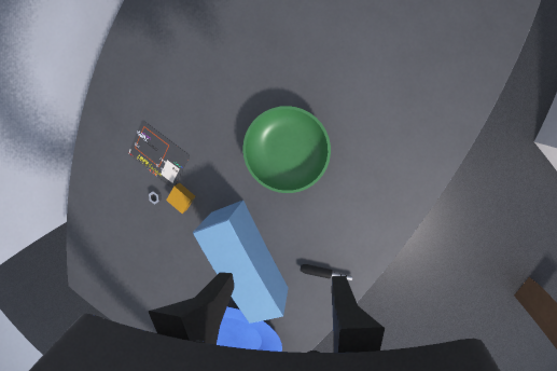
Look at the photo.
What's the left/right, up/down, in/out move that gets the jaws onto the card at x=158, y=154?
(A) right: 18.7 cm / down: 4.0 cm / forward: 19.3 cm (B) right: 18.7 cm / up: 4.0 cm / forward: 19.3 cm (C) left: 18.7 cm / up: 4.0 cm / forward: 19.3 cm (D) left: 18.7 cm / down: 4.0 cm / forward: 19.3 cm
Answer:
(C)
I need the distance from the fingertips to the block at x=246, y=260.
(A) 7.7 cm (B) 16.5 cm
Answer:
(B)
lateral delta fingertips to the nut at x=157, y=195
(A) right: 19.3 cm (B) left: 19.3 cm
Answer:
(B)
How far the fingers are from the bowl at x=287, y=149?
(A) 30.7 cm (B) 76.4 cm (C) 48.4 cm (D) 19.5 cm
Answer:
(D)
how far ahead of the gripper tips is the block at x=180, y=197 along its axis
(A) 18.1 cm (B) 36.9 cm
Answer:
(A)
